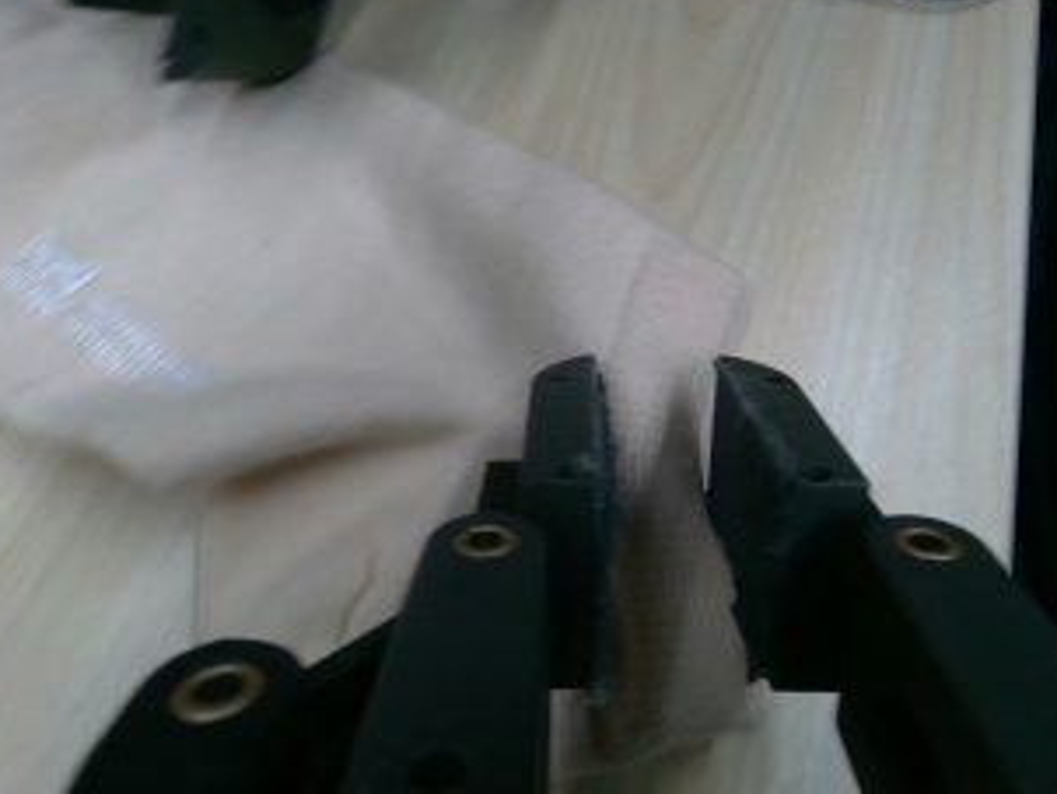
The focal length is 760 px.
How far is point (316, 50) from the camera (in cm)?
13.3
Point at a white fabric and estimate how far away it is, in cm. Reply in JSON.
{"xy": [250, 285], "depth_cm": 10.5}
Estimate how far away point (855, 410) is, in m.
0.124
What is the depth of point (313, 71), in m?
0.128
